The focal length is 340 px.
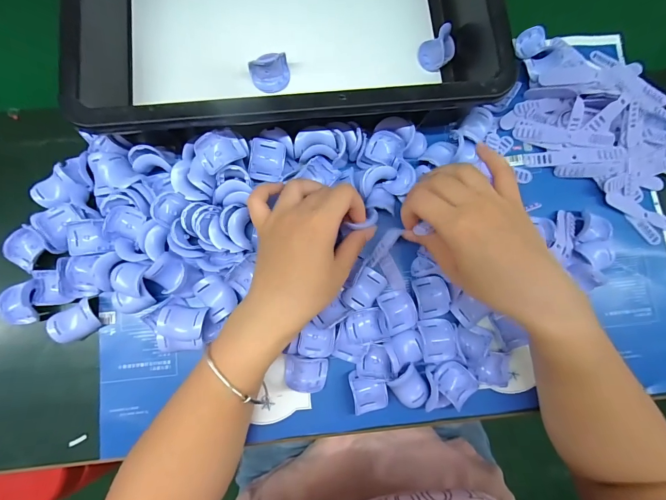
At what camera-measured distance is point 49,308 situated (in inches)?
12.02

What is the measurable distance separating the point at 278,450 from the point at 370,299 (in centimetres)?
23.9

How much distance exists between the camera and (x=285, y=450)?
0.40 m

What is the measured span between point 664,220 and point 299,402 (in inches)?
15.55

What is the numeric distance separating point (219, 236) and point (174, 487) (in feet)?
0.62

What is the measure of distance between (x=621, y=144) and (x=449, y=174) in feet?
0.66

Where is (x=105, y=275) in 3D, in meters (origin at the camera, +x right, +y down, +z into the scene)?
(-0.197, 0.023, 0.293)

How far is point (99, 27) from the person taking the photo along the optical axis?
285 mm

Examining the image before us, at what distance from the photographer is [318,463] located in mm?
355

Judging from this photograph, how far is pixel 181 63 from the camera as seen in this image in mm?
351

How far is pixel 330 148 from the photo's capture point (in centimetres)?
30.9

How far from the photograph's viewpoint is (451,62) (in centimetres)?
34.3

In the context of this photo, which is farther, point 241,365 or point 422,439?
point 422,439

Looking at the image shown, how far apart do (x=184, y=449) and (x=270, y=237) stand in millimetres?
164

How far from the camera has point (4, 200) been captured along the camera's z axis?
1.123 ft

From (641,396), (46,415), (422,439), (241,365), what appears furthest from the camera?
(422,439)

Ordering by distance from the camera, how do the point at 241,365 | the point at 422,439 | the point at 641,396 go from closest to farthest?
the point at 241,365 → the point at 641,396 → the point at 422,439

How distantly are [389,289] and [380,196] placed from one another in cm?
8.8

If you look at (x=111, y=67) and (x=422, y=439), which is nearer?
(x=111, y=67)

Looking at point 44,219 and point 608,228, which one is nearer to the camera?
point 44,219

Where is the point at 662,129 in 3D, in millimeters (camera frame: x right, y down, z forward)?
(321, -117, 327)

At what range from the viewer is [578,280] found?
1.008 ft

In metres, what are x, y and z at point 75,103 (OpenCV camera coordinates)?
(-0.190, -0.109, 0.249)
